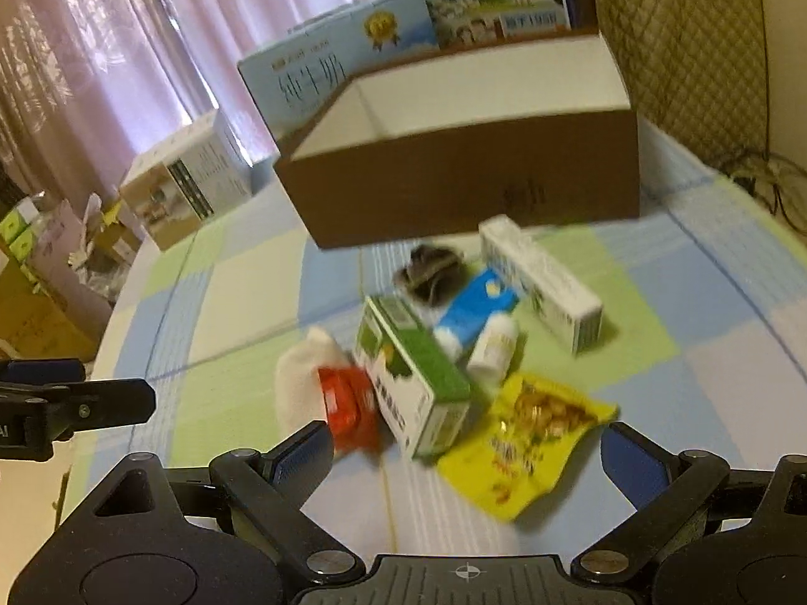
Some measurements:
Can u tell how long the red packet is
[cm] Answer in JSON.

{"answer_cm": 6.1}

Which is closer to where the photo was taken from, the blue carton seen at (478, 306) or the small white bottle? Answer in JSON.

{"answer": "small white bottle"}

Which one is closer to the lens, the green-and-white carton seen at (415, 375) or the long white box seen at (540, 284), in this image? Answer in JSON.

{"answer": "green-and-white carton"}

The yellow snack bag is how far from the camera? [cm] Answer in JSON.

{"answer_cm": 27.9}

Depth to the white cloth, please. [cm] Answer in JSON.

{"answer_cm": 32.2}

